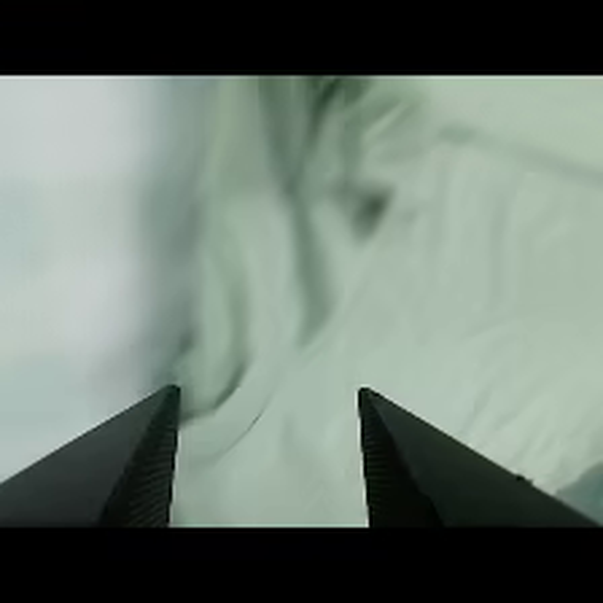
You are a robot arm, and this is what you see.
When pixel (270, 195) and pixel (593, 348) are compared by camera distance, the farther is pixel (593, 348).
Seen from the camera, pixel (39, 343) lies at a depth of 269 millimeters.
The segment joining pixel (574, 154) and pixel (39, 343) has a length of 377 millimeters.
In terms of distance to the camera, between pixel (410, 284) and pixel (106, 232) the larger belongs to pixel (410, 284).
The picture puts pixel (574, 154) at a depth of 452 millimeters.
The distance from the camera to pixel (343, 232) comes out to 347 millimeters.
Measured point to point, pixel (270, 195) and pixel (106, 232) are 84 millimeters apart.
